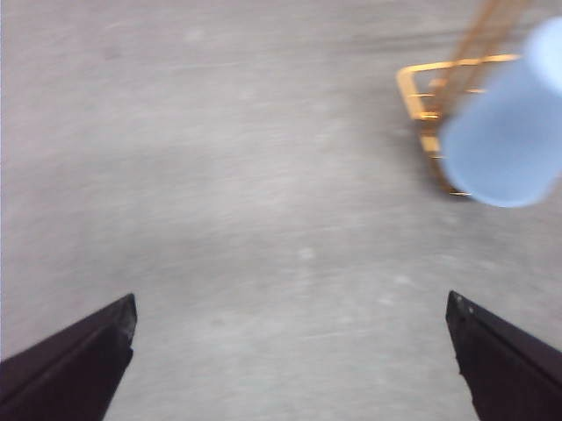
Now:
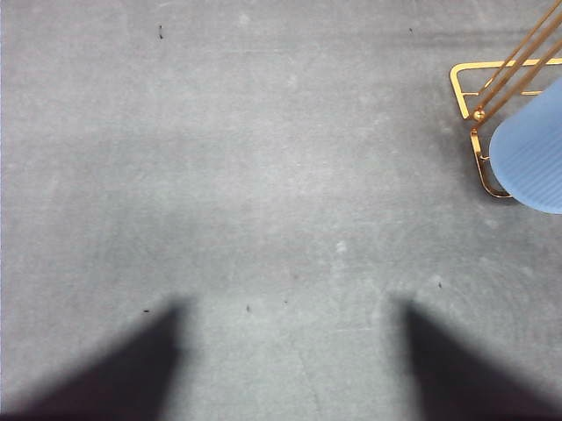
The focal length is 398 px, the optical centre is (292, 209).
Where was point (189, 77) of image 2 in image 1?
[143, 95]
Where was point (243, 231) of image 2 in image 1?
[206, 246]
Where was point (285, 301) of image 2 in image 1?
[253, 312]
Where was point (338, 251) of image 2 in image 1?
[303, 258]
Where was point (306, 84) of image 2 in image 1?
[262, 95]
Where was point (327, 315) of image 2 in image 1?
[296, 323]
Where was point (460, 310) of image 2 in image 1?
[425, 306]
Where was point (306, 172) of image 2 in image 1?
[266, 182]
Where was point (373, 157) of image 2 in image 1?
[332, 163]
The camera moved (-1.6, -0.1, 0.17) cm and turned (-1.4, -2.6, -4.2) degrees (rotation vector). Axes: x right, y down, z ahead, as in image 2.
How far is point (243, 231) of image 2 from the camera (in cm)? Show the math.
In image 1: (206, 246)
Lens distortion: small
Corrected for the turn = (206, 246) rotated by (1.4, 2.6, 4.2) degrees = (223, 230)
Shift in x = 223 - 243 = -20 px
Pixels from centre = 223 - 292 = -69 px
Depth = (focal length · move right - pixels from centre · move ahead) / shift = (398 · (-1.6) - (-69) · 0.17) / (-20) = (-636.8 - (-11.73)) / (-20) = -625.07 / (-20) = 31.3 cm
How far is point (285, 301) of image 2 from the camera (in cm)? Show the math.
In image 1: (253, 312)
Lens distortion: small
Corrected for the turn = (253, 312) rotated by (1.4, 2.6, 4.2) degrees = (264, 299)
Shift in x = 264 - 285 = -21 px
Pixels from centre = 264 - 292 = -28 px
Depth = (focal length · move right - pixels from centre · move ahead) / shift = (398 · (-1.6) - (-28) · 0.17) / (-21) = (-636.8 - (-4.76)) / (-21) = -632.04 / (-21) = 30.1 cm
